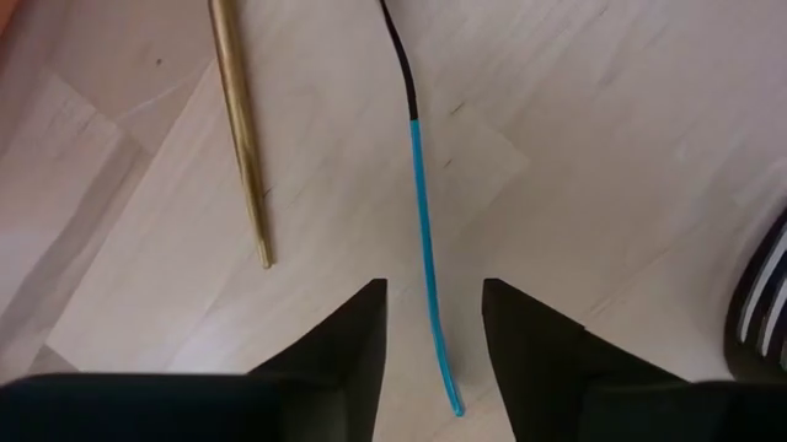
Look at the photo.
Robot self-check: advance 1.1 centimetres in gripper direction; still short of the blue-handled utensil located at <423, 221>? Format: JSON
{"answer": true}
